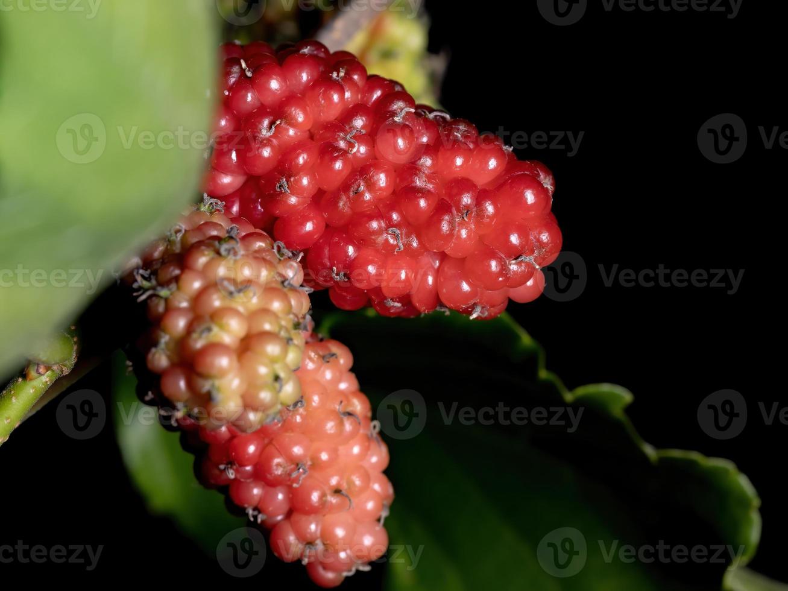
The camera sees the unripe mulberry at pixel (x=222, y=319) at a depth of 3 inches.
The fruit cluster at pixel (x=377, y=186) is at a depth of 3 inches.
From the look of it, the spot at (x=462, y=277) is 3 inches from the camera.
The distance between the lens and the spot at (x=649, y=506) is 3 inches.
Comparing the spot at (x=372, y=121) and the spot at (x=623, y=37), the more distant object is the spot at (x=623, y=37).
